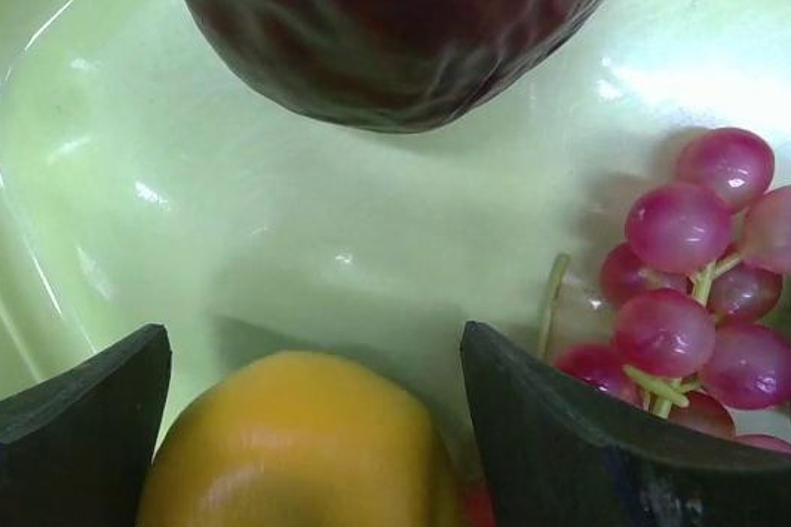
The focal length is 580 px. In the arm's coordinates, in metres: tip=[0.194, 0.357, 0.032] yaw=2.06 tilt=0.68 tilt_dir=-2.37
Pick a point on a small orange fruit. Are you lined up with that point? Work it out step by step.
Small orange fruit: pixel (299, 490)
Going straight down, the gripper lands at: (315, 340)
Offset right in the image ≈ 0.007 m (measured parallel to the ground, though from here the point appears left of the landing spot)
Offset up in the image ≈ -0.016 m
Image right, in the arm's axes = (cos(yaw), sin(yaw)) = (cos(2.06), sin(2.06)) = (-0.470, 0.883)
Image up, in the arm's axes = (-sin(yaw), cos(yaw)) = (-0.883, -0.470)
Move = offset right × image right + offset up × image up = 0.007 × (-0.470, 0.883) + (-0.016) × (-0.883, -0.470) = (0.011, 0.014) m
Target = tip + move = (0.194, 0.357) + (0.011, 0.014) = (0.205, 0.371) m
Length of the move = √(0.011² + 0.014²) = 0.018 m
Lined up (within 0.02 m)? 0.018 < 0.02, so yes
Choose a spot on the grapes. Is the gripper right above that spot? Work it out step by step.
Grapes: pixel (692, 290)
Going straight down, the gripper lands at: (315, 340)
Offset right in the image ≈ 0.085 m
Offset up in the image ≈ 0.017 m
Image right, in the arm's axes = (cos(yaw), sin(yaw)) = (cos(2.06), sin(2.06)) = (-0.470, 0.883)
Image up, in the arm's axes = (-sin(yaw), cos(yaw)) = (-0.883, -0.470)
Move = offset right × image right + offset up × image up = 0.085 × (-0.470, 0.883) + 0.017 × (-0.883, -0.470) = (-0.055, 0.067) m
Target = tip + move = (0.194, 0.357) + (-0.055, 0.067) = (0.139, 0.424) m
Length of the move = √((-0.055)² + 0.067²) = 0.087 m
Lined up (within 0.02 m)? 0.087 ≥ 0.02, so no
